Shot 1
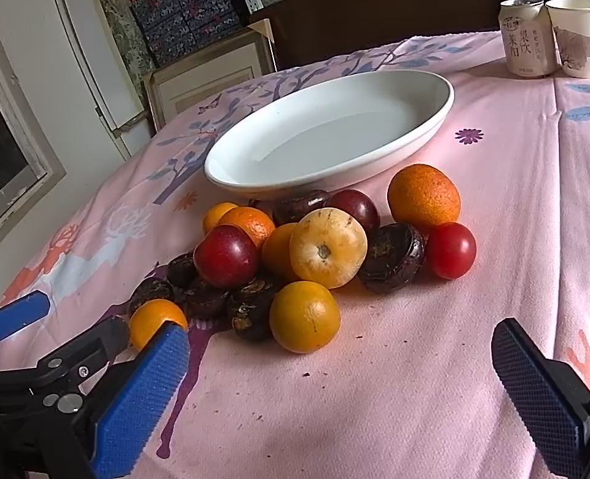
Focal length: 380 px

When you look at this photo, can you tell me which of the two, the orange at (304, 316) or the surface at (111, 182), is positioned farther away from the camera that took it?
The surface at (111, 182)
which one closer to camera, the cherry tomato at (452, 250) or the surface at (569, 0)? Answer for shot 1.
The cherry tomato at (452, 250)
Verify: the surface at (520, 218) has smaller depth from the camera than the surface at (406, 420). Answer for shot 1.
Nope
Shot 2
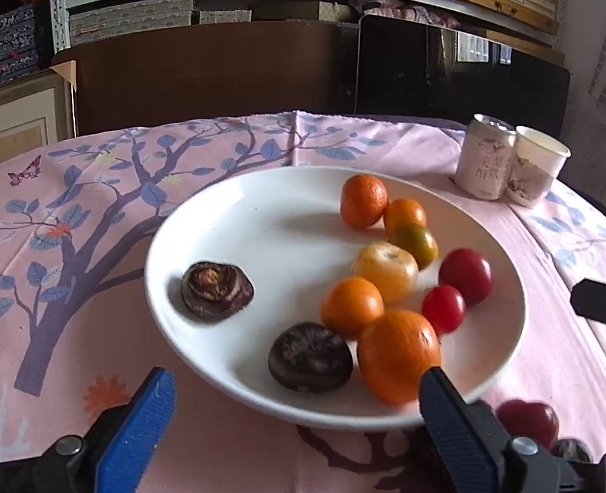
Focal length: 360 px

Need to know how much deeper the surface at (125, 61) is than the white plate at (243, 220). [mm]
593 mm
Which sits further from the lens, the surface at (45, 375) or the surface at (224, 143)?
The surface at (224, 143)
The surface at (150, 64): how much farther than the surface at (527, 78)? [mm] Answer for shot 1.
1224 mm
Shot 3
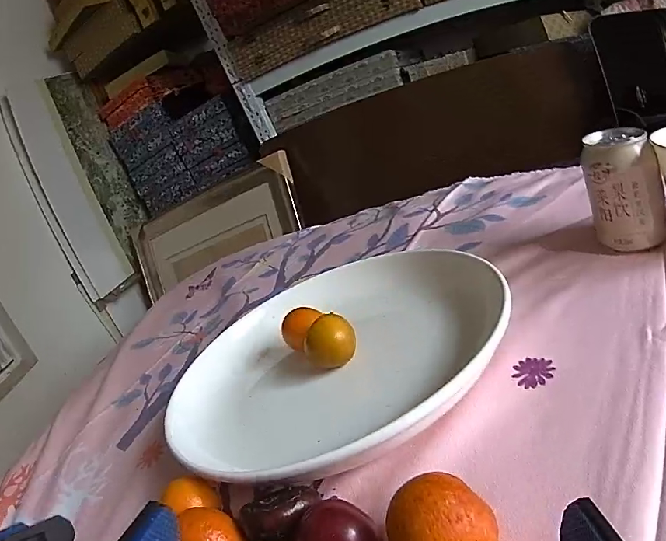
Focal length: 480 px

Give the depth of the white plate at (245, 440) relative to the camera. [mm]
304 mm
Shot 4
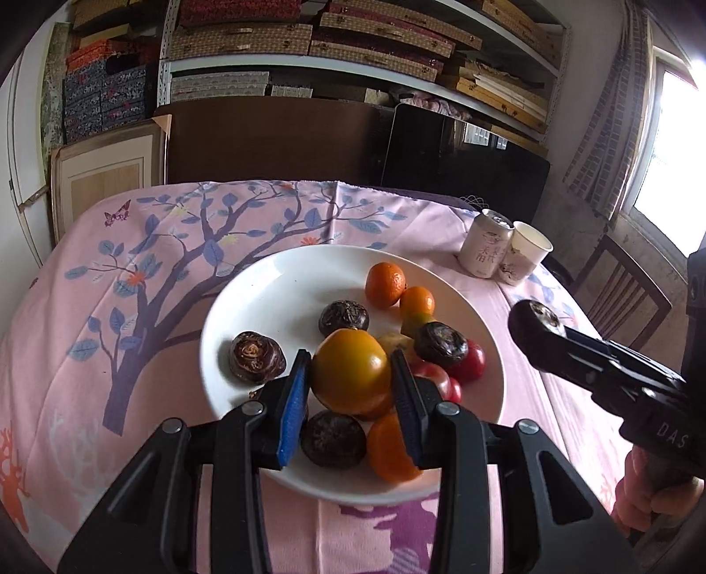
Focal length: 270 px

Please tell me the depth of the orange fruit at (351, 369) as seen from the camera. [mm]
104 mm
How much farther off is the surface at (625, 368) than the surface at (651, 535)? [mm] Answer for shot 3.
89 mm
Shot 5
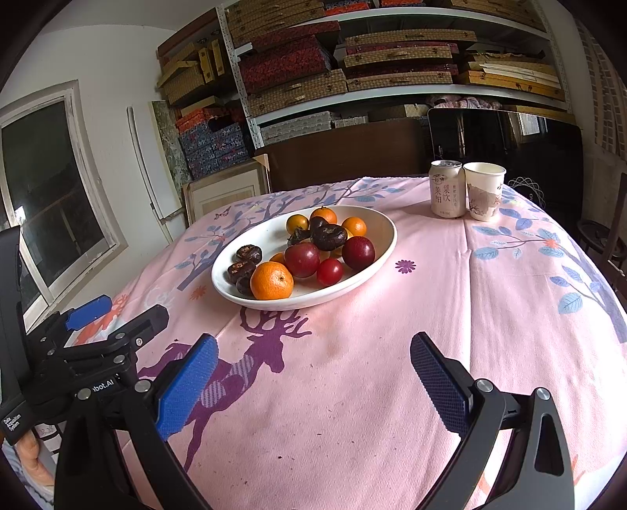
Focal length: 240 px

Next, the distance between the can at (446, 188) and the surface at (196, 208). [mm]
1481 mm
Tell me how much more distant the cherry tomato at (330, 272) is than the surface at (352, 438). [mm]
126 mm
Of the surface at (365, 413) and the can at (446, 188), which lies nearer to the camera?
The surface at (365, 413)
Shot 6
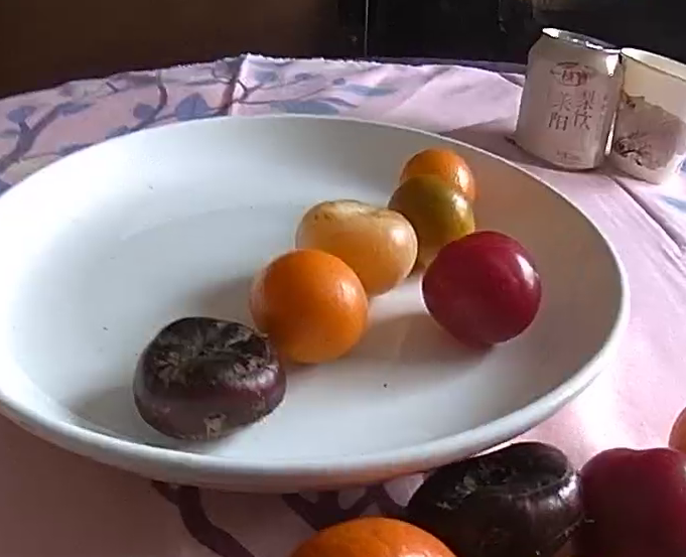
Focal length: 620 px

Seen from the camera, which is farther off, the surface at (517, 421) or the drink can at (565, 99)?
The drink can at (565, 99)
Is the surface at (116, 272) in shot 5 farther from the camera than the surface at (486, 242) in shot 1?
Yep
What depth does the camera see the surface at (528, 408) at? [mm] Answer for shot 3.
232 mm
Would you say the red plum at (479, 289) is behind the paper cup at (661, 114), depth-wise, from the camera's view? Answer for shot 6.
Nope
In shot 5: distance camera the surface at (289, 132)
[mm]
1164 mm
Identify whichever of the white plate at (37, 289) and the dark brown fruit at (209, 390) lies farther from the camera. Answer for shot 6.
The white plate
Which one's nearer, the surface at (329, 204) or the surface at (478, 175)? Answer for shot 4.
The surface at (329, 204)
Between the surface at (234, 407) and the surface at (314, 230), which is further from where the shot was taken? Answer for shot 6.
The surface at (314, 230)
